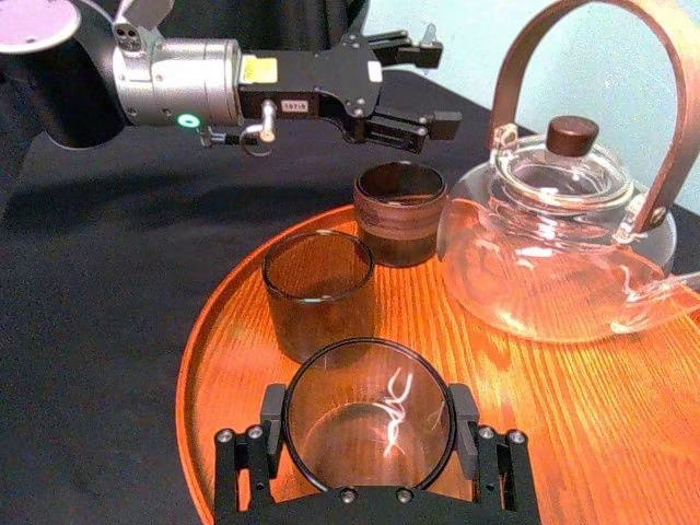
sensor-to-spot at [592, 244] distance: 23.3 cm
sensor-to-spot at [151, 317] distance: 31.5 cm
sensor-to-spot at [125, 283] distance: 34.7 cm
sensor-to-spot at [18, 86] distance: 27.6 cm
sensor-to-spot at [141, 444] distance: 23.7 cm
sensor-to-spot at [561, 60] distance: 48.0 cm
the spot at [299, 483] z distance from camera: 20.3 cm
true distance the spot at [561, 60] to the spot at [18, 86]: 50.9 cm
